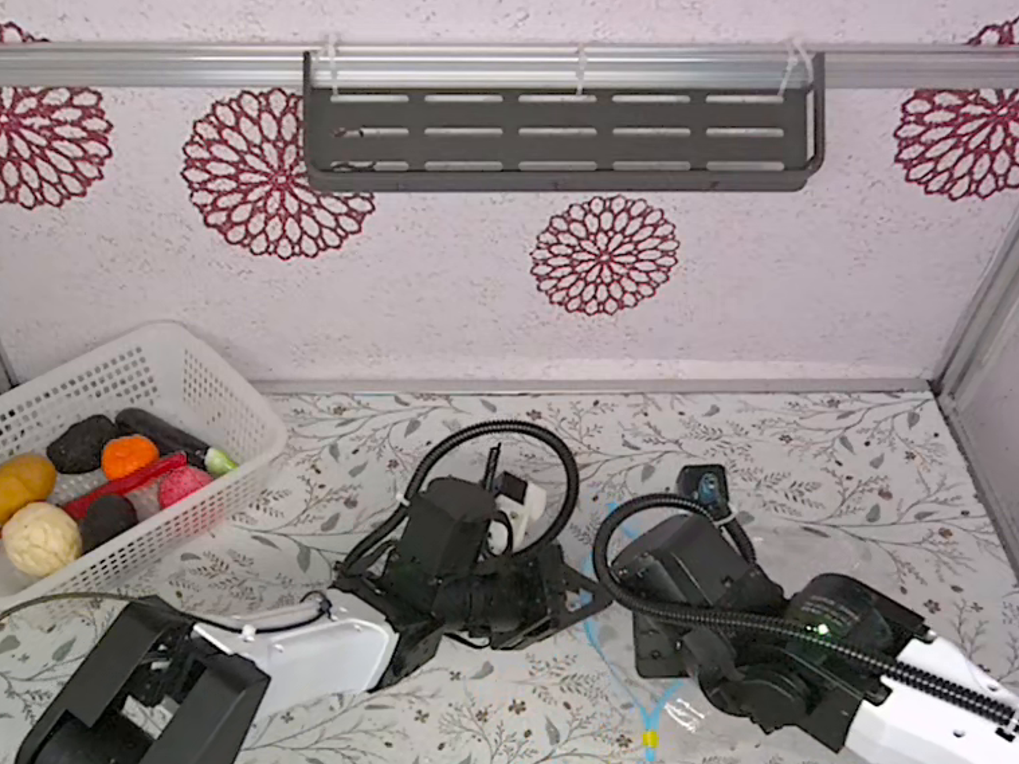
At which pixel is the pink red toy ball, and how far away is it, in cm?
(180, 485), 105.4 cm
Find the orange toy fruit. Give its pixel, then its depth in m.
(130, 455), 1.105 m
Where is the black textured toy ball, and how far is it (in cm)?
(77, 450), 110.6 cm
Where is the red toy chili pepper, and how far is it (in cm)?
(124, 482), 107.8 cm
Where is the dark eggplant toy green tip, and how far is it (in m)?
(172, 439), 1.143 m
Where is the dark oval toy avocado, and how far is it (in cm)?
(108, 516), 104.2 cm
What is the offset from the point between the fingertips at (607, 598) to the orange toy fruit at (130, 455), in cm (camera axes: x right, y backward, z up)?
-49.1, -21.2, 13.3
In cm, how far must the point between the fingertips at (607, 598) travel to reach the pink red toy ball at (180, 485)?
46.4
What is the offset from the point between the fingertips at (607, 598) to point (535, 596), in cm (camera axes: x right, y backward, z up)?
-7.2, 7.7, 1.0
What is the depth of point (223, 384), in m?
1.117
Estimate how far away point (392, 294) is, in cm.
118.4
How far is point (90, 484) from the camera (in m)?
1.131
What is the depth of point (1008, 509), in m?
1.176
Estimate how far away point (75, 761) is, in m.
0.522
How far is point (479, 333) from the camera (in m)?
1.235
